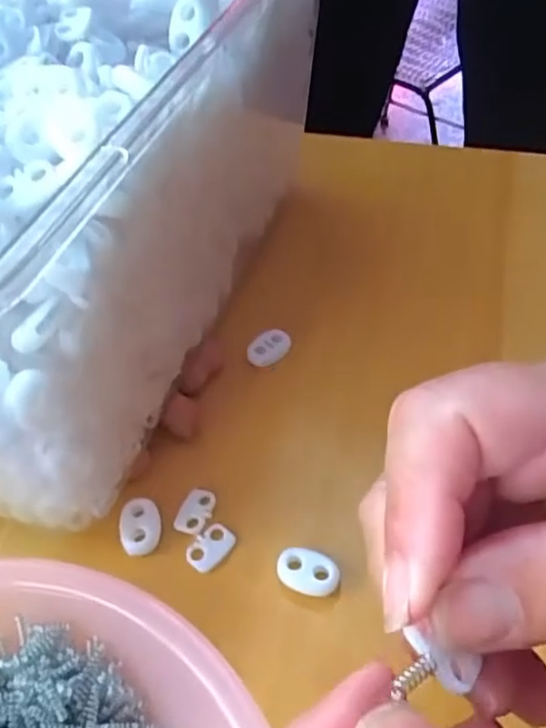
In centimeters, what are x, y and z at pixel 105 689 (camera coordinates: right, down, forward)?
(-5.0, 9.7, 19.8)

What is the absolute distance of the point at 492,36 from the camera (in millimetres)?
664

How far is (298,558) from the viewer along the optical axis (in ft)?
0.774

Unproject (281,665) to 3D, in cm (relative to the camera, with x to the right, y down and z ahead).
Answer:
(0.3, 9.9, 21.7)

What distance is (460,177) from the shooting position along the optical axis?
41.2 centimetres

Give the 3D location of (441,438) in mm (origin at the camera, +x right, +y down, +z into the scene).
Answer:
(33, 14, 128)

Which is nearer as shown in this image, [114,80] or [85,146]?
[85,146]

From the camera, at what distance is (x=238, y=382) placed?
0.986ft

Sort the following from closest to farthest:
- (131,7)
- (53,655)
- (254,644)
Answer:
(53,655), (254,644), (131,7)

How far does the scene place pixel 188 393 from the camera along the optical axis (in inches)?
11.21

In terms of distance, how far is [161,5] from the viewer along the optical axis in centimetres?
24.9

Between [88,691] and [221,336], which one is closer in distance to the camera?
[88,691]

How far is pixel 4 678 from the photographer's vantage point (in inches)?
7.97

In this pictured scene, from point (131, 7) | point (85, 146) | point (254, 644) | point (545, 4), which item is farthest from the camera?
point (545, 4)

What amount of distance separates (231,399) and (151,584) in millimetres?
88

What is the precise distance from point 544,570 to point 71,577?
0.142 m

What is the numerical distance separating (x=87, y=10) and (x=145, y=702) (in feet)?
0.762

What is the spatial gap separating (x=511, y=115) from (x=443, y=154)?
438 mm

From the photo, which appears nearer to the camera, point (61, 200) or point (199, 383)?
point (61, 200)

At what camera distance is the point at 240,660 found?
0.719 ft

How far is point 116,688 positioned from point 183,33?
22.7 cm

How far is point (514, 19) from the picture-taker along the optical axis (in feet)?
2.112

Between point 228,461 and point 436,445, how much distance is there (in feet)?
0.510
